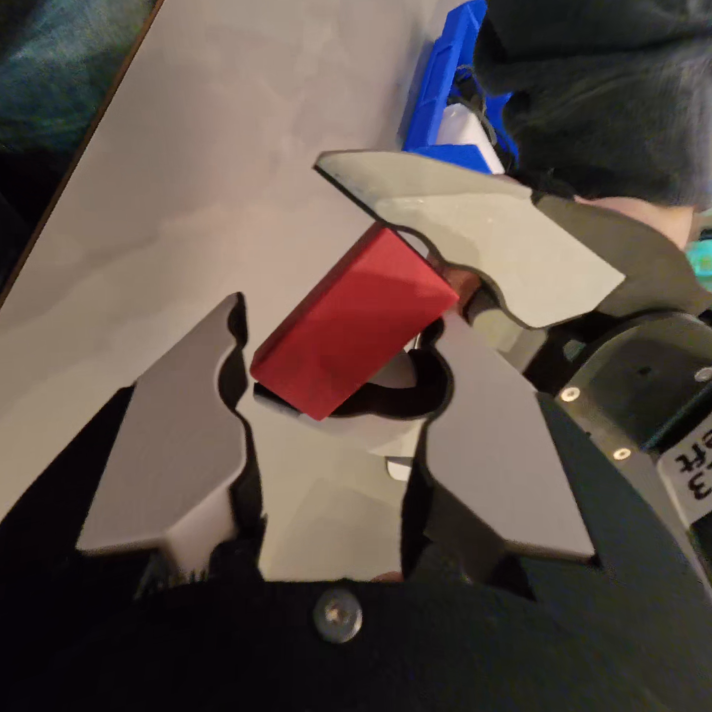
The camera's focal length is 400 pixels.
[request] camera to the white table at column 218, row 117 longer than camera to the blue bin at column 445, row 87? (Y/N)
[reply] N
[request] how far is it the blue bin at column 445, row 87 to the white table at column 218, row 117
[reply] 27.8 cm
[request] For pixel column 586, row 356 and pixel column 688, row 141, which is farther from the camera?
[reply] pixel column 688, row 141
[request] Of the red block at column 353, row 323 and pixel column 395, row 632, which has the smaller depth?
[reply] pixel column 395, row 632
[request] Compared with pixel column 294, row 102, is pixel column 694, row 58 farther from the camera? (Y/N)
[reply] N
